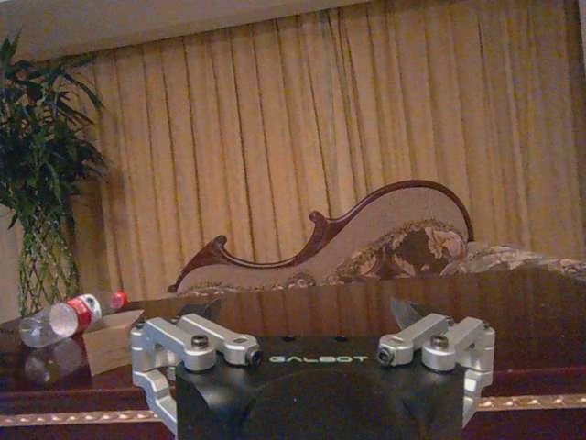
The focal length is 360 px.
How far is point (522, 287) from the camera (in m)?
0.627
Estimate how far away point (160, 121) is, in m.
2.619
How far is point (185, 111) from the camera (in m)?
2.594
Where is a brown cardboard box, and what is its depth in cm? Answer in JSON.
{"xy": [106, 338], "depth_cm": 45.6}
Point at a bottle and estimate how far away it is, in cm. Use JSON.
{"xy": [64, 320], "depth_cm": 61.5}
